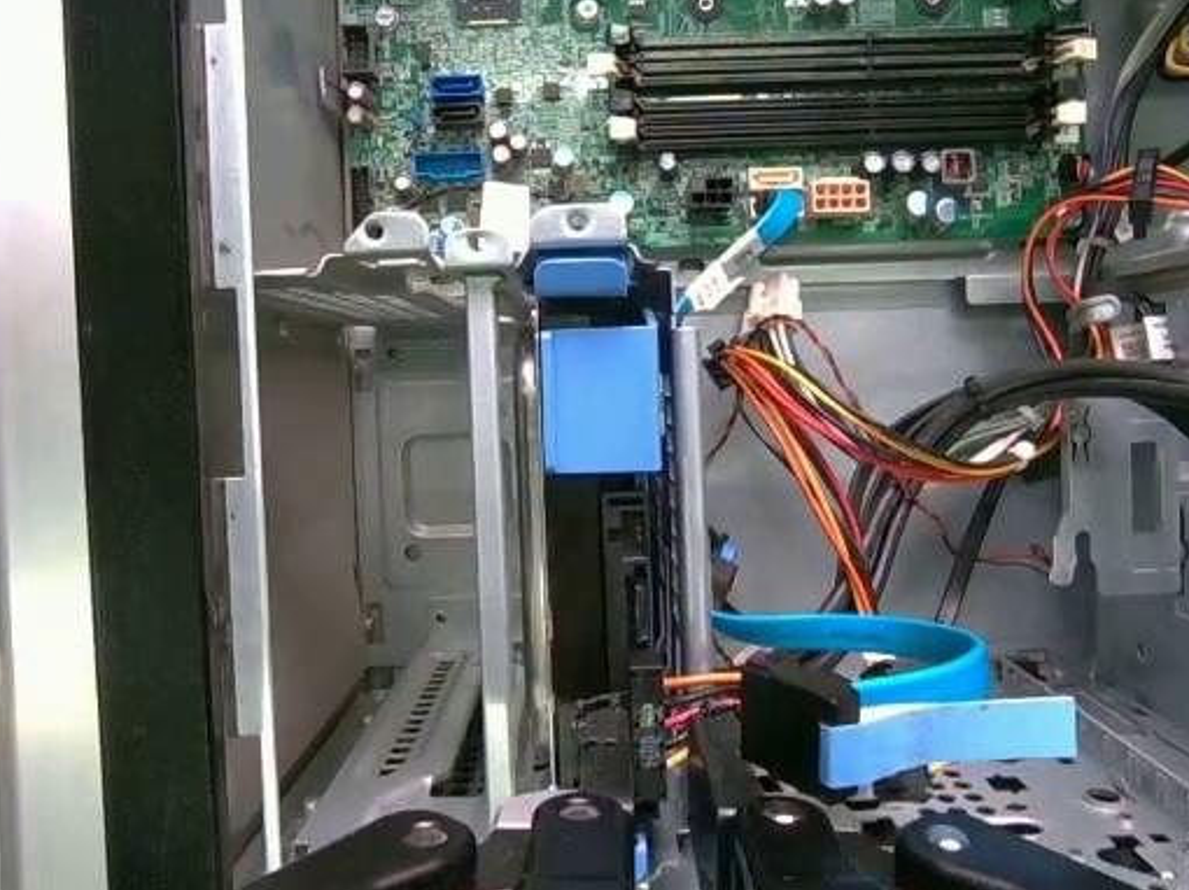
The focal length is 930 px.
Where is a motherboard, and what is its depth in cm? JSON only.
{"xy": [677, 24], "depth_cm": 30.9}
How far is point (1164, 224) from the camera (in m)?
0.276
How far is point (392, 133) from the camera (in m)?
0.309
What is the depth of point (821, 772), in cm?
11.6
